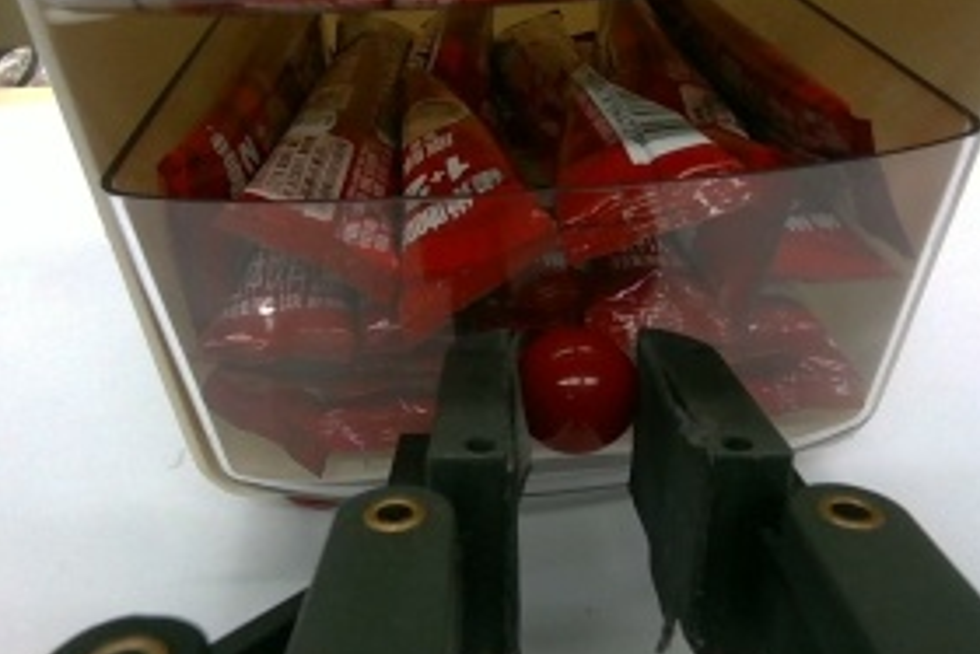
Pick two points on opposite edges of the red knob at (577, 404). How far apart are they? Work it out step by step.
Real span ≈ 1.5 cm
Opposite edges: (577, 327), (577, 452)
Span in pixels = 452 − 327 = 125 px
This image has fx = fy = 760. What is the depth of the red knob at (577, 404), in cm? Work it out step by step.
Depth = focal length × real span / span in pixels = 760 × 1.5 / 125 = 9.1 cm
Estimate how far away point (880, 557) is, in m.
0.064
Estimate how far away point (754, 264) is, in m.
0.115
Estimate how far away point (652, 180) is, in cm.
10.4
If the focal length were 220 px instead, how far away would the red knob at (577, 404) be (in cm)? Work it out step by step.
Depth = focal length × real span / span in pixels = 220 × 1.5 / 125 = 2.6 cm
